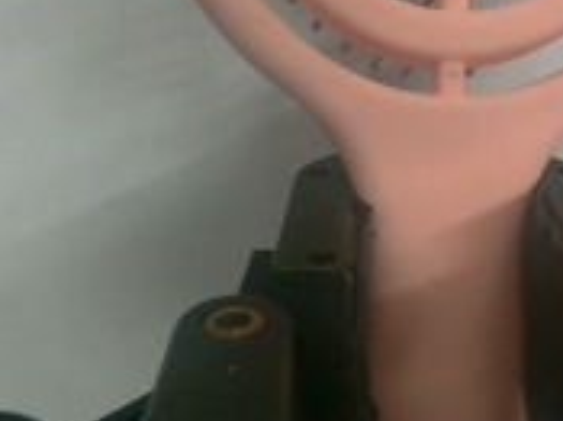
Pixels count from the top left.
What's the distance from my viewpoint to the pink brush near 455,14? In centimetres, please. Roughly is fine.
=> Estimated at 7 centimetres.
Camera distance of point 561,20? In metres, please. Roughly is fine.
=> It's 0.07 metres away.
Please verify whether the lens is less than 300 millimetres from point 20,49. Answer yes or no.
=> Yes
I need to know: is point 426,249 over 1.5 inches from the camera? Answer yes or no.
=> Yes
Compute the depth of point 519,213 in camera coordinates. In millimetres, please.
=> That's 77 millimetres.
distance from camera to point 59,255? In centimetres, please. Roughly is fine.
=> Somewhere near 14 centimetres.
